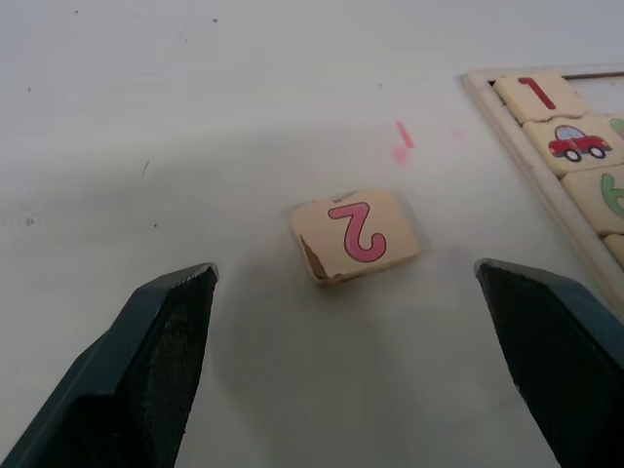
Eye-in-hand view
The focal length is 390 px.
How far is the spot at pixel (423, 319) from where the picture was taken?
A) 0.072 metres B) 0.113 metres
B)
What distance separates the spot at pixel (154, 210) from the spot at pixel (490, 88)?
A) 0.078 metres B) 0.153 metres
B)
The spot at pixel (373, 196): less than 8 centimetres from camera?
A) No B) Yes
A)
